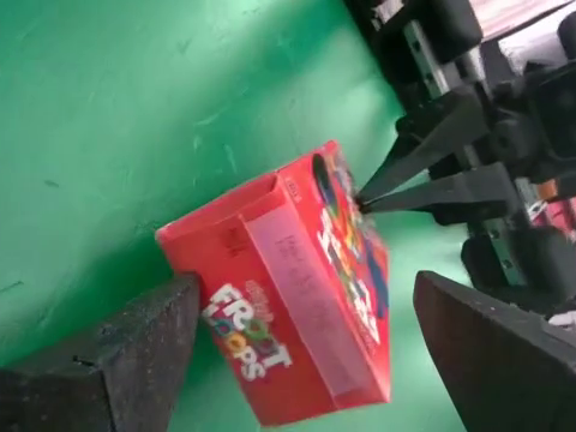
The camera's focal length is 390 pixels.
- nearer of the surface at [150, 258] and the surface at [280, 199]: the surface at [280, 199]
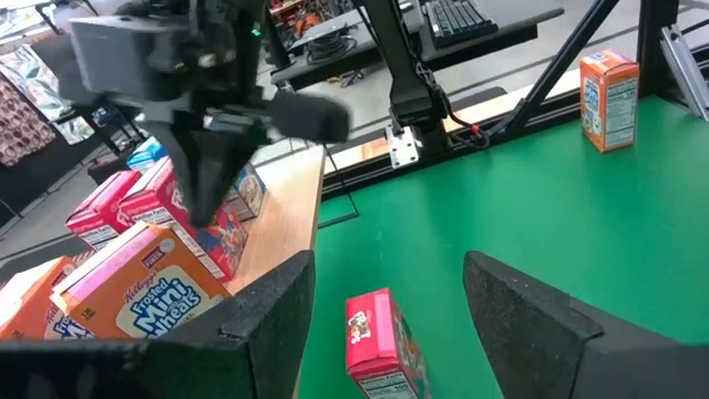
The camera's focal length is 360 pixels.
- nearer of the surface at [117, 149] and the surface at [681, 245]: the surface at [681, 245]
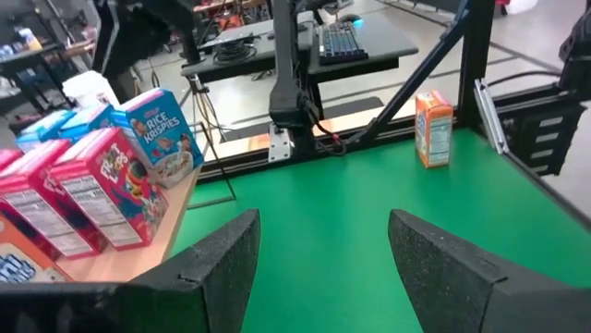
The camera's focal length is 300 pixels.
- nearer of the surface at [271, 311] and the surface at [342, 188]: the surface at [271, 311]
